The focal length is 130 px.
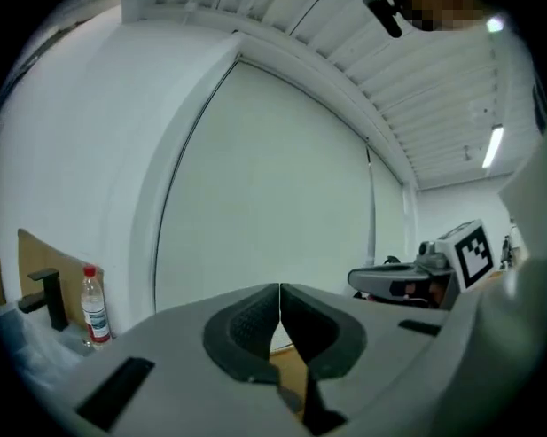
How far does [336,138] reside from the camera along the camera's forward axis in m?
1.137

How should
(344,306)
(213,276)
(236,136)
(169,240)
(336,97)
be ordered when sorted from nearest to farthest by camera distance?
1. (344,306)
2. (169,240)
3. (213,276)
4. (236,136)
5. (336,97)

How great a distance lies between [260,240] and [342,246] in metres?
0.721

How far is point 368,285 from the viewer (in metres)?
0.142

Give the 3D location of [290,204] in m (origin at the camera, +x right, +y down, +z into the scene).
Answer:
(0.099, -0.084, 0.775)

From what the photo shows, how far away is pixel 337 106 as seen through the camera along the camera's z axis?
1.165 meters

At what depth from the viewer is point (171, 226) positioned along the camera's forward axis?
18.36 inches

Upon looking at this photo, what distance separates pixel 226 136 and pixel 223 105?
0.242 m

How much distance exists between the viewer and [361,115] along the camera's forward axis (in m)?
1.219

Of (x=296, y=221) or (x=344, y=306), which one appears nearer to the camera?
(x=344, y=306)

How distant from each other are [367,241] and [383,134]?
164.7cm

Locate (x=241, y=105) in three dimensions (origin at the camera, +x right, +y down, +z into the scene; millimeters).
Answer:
(-209, -721, 681)

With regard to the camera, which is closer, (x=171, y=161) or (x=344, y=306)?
(x=344, y=306)

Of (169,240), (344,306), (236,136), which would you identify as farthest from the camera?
(236,136)

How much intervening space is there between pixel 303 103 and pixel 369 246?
159.0 cm

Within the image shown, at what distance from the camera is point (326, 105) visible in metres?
1.150

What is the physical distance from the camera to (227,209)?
0.593m

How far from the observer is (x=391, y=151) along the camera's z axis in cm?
162.8

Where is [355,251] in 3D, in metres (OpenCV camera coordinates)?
(0.763, 0.310, 1.102)

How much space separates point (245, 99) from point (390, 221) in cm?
231.7

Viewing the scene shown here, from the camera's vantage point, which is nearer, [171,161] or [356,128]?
[171,161]

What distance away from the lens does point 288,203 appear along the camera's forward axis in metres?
0.770

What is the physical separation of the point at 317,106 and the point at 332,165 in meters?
0.694
